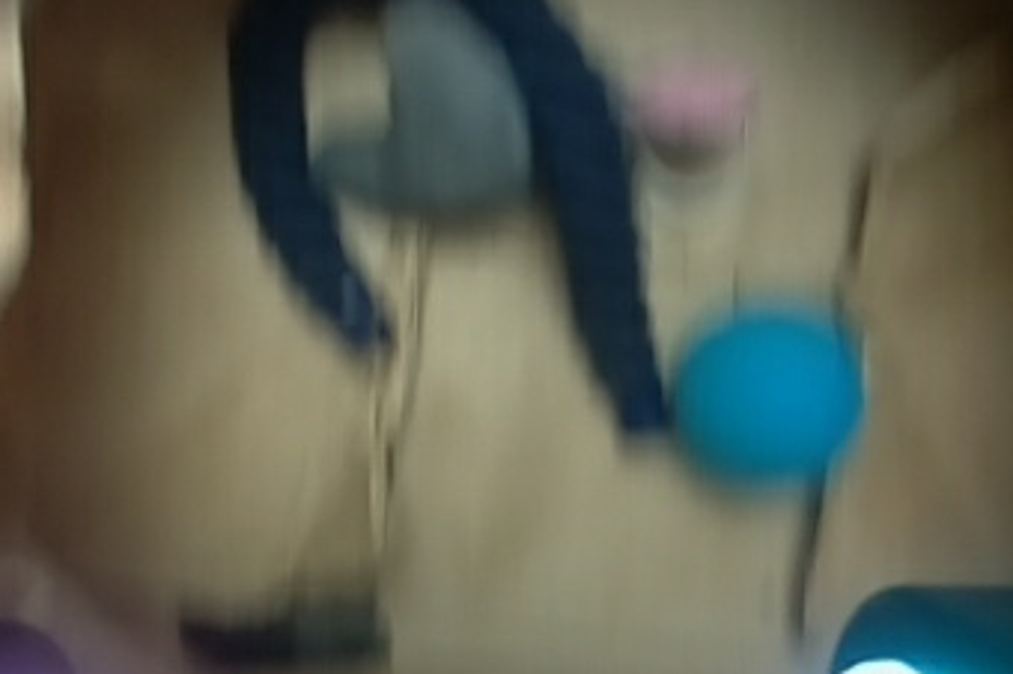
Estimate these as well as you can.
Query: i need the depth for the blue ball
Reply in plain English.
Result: The depth of the blue ball is 20.1 cm.
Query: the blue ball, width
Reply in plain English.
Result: Edge to edge, the blue ball spans 3.8 cm.
